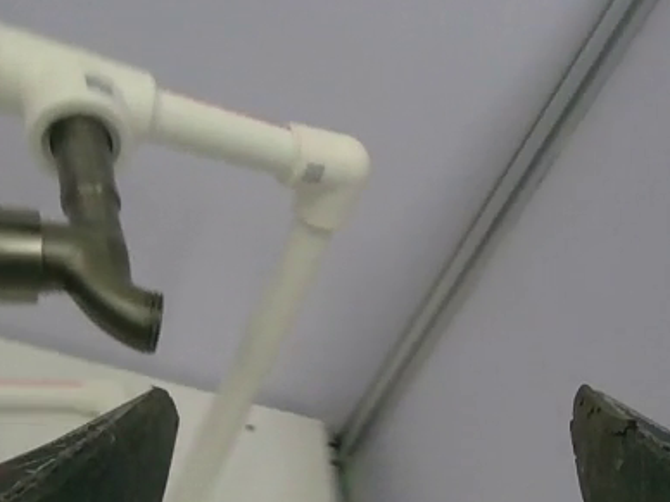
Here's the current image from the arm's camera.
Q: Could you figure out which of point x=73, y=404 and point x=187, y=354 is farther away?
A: Point x=187, y=354
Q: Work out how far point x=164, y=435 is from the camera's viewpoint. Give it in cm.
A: 14.2cm
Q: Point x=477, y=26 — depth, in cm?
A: 61.4cm
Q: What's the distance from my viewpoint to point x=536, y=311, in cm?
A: 60.3cm
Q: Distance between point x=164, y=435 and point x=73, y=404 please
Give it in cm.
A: 55.4cm
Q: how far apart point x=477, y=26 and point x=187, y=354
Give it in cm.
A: 44.8cm
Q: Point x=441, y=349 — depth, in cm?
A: 73.2cm
